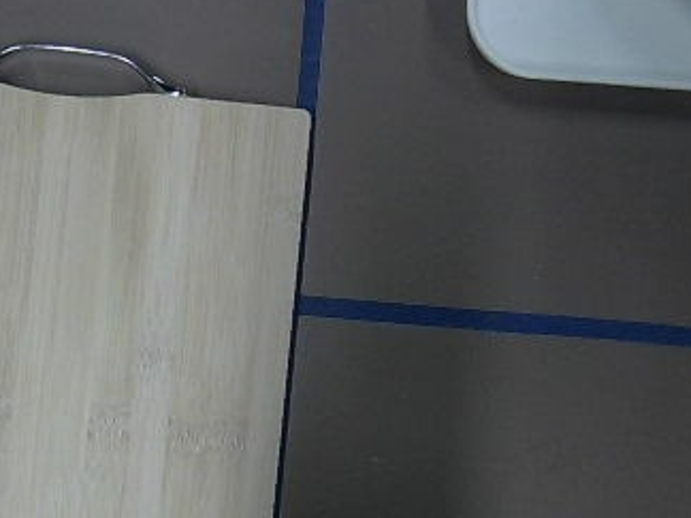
The z-distance from the camera to point (252,246) is 47 cm.
The z-distance from the camera to point (485,35) is 49 cm.
The z-distance from the camera to point (214,380) is 47 cm.
The z-distance from the camera to point (158,124) is 47 cm.
The z-distance from the camera to point (278,160) is 48 cm.
The z-distance from the camera to point (453,45) is 50 cm.
